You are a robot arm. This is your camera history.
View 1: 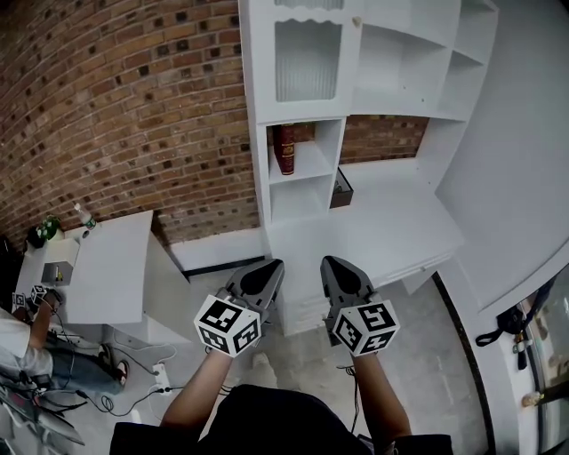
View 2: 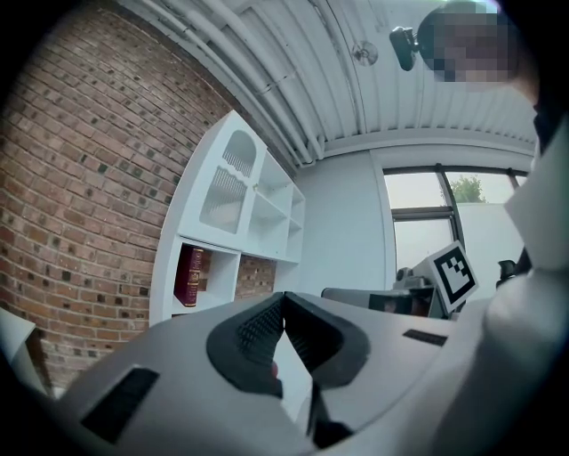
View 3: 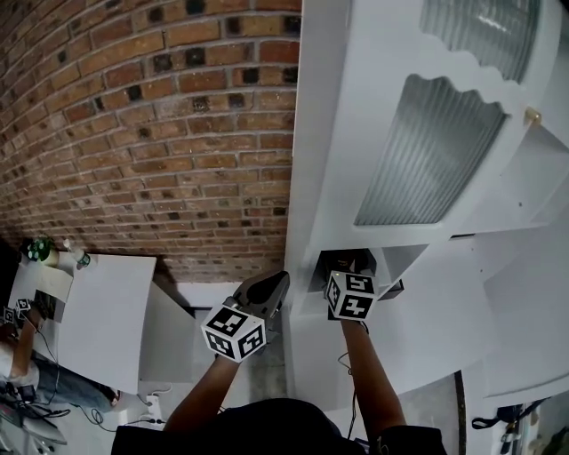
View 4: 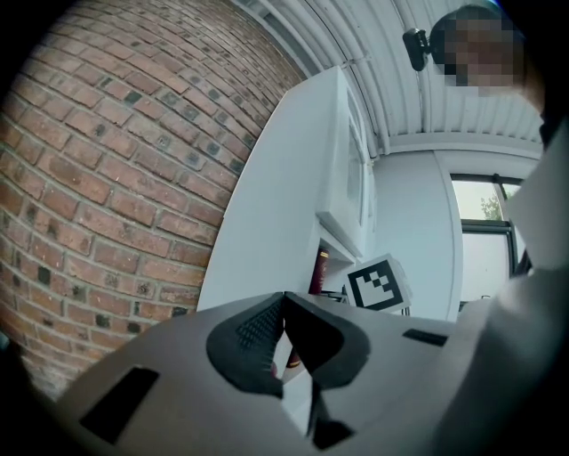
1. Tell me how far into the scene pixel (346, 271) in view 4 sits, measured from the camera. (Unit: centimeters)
16 centimeters
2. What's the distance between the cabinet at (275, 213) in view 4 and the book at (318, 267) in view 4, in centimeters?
11 centimeters
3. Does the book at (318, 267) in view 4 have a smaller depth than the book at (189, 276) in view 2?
yep
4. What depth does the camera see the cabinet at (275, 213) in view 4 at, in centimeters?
20 centimeters
